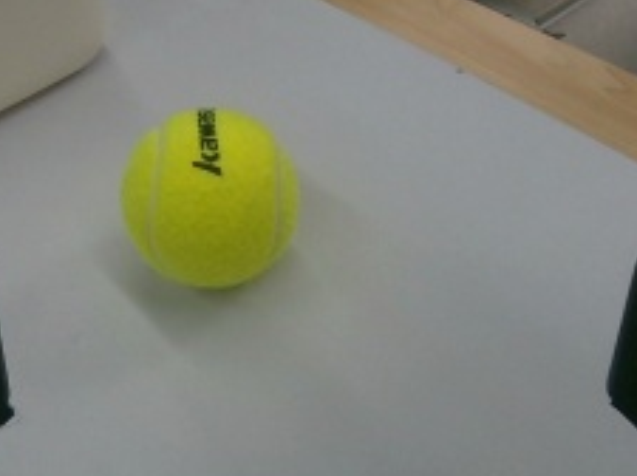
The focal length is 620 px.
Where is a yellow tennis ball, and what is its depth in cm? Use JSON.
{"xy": [210, 196], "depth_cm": 20.4}
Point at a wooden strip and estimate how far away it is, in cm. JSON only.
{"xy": [570, 92], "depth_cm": 36.2}
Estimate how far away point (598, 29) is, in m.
1.60
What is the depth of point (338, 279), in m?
0.26
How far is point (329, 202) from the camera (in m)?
0.28
